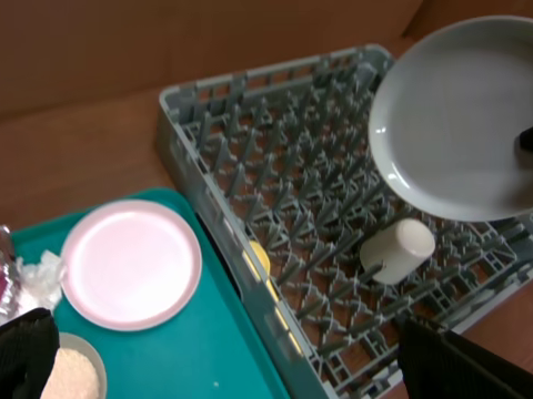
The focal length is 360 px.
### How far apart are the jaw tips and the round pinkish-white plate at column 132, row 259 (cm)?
43.2 cm

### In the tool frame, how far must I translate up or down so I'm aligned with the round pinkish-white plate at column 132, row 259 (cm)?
22.4 cm down

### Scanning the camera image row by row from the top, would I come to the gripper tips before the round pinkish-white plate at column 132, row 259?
no

